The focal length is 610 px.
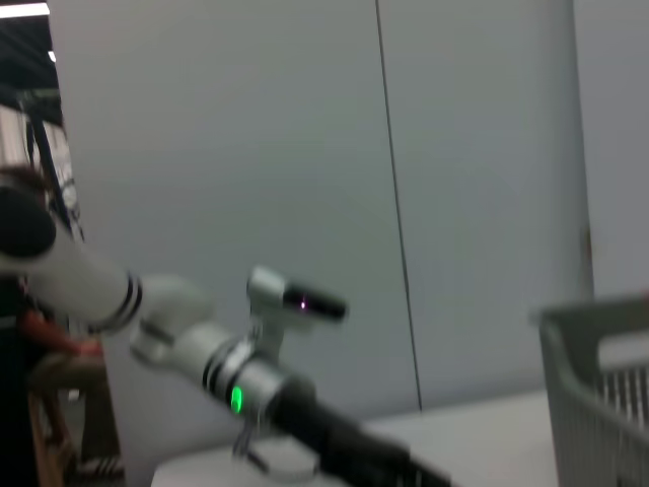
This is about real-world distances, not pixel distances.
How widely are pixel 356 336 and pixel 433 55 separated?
1.288 feet

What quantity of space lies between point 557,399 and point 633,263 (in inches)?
14.57

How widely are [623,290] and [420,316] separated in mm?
260

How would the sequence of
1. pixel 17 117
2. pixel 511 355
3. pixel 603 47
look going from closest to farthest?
1. pixel 603 47
2. pixel 511 355
3. pixel 17 117

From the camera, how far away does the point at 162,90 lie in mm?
779

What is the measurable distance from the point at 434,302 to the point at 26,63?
4.496 meters

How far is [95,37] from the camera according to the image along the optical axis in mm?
760

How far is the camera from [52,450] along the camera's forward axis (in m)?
2.769

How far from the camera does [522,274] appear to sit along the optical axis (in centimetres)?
86.5

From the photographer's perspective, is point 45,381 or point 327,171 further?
point 45,381

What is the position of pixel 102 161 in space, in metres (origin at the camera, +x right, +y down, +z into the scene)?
(-0.287, -0.106, 0.779)

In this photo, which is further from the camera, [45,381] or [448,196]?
[45,381]

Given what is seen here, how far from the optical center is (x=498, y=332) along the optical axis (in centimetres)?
87.3

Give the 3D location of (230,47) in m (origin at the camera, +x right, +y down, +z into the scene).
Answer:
(-0.127, -0.252, 0.782)

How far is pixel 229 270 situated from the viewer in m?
0.815

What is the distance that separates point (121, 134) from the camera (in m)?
0.778

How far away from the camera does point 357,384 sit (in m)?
0.857

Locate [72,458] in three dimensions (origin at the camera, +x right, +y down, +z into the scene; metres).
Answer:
(-1.199, 0.985, 2.880)

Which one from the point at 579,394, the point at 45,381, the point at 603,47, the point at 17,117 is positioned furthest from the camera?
the point at 17,117

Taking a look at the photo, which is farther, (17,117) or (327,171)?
(17,117)

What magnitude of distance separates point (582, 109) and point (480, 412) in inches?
16.65

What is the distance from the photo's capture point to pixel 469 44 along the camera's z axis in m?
0.824

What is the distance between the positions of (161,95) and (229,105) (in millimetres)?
85
